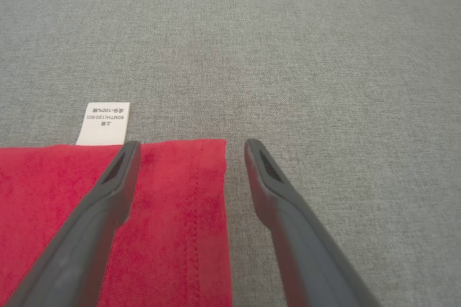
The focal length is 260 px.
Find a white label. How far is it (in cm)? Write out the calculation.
Pixel: (105, 119)
Opposite edges: (82, 124), (127, 124)
Span in pixels = 127 - 82 = 45 px
Physical span ≈ 2.6 cm
Depth = focal length × physical span / span in pixels = 260 × 2.6 / 45 = 15.0 cm
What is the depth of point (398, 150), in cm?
15.1
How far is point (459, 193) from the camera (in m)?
0.141
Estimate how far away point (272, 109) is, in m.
0.161
